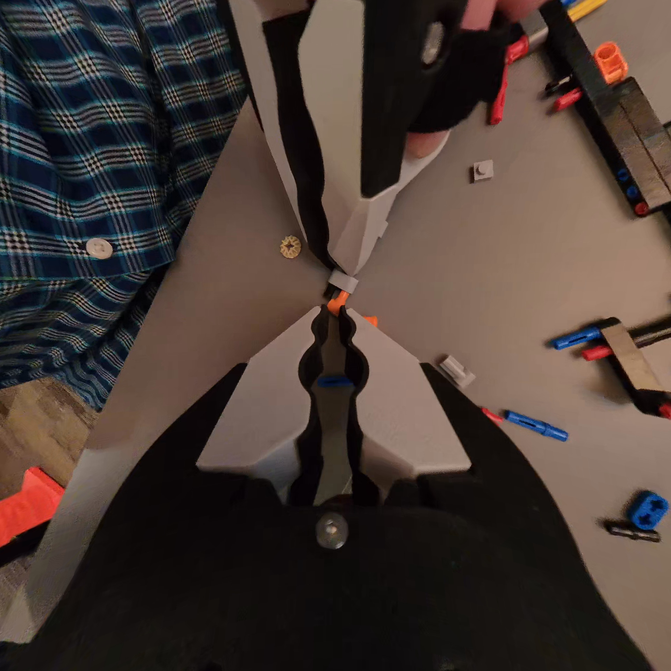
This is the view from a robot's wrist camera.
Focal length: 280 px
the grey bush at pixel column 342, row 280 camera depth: 0.151 m.
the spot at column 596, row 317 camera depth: 0.123 m.
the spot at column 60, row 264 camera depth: 0.131 m.
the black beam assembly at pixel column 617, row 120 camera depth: 0.114 m.
